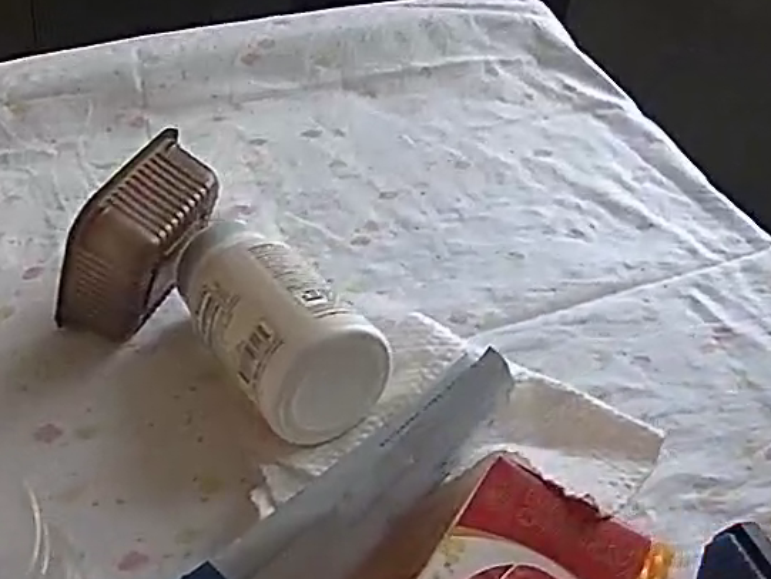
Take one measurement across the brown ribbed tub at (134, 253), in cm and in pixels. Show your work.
True size ≈ 7.9 cm
Edge pixels: (80, 333), (182, 146)
Apparent size = sqrt((182 - 80)^2 + (333 - 146)^2) = 213 px
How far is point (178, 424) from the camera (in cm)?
30.4
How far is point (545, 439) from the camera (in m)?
0.266
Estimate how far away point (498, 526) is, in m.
0.222
